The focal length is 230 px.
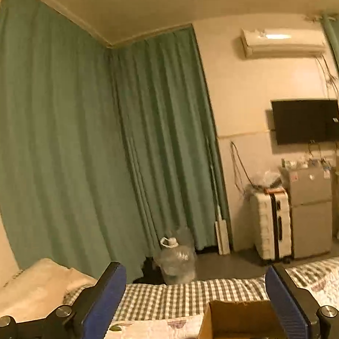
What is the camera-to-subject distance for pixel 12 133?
3.206 ft

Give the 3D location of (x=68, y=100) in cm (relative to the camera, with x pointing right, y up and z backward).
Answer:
(-74.7, 52.7, -150.1)

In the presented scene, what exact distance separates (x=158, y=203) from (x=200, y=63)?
60.55 inches

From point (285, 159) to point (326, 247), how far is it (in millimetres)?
924

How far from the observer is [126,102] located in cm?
234.3

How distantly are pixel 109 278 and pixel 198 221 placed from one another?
7.397 ft

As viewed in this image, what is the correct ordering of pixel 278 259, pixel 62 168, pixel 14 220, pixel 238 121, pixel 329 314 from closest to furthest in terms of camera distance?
pixel 329 314 → pixel 14 220 → pixel 62 168 → pixel 278 259 → pixel 238 121

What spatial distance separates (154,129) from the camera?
91.78 inches

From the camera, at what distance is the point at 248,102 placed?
6.763ft

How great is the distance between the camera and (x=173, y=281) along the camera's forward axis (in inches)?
62.84

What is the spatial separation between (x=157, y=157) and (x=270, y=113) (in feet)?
3.994

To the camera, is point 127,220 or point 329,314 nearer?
point 329,314

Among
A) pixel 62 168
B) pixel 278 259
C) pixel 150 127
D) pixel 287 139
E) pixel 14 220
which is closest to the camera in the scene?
pixel 14 220

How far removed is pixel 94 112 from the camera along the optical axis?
73.01 inches

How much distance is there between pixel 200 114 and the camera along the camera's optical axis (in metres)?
2.230

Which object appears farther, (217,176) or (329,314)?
(217,176)

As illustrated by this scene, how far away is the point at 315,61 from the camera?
183.1cm

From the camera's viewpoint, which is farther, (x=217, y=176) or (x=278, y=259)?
(x=217, y=176)

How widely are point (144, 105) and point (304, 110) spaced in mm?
1615

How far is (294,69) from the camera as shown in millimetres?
1902

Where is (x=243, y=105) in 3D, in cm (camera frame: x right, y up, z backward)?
(70.2, 64.4, -207.7)

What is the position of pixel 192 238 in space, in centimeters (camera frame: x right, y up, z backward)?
(21.8, -67.6, -214.5)

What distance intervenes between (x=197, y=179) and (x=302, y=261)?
50.59 inches
